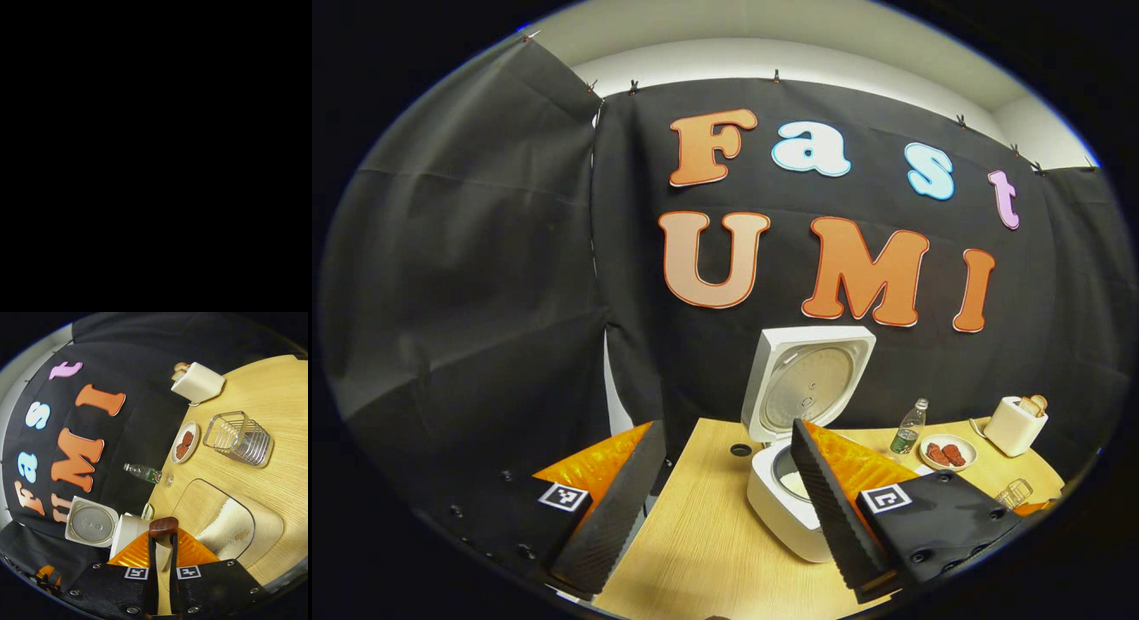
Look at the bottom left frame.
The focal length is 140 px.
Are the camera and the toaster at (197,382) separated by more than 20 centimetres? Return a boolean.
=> True
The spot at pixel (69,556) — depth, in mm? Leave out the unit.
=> 700
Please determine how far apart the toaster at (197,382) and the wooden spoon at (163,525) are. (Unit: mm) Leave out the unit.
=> 498
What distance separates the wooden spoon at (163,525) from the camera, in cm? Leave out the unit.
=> 11.5
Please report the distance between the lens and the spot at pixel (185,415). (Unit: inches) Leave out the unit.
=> 29.7
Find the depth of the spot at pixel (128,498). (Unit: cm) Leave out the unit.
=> 84.9
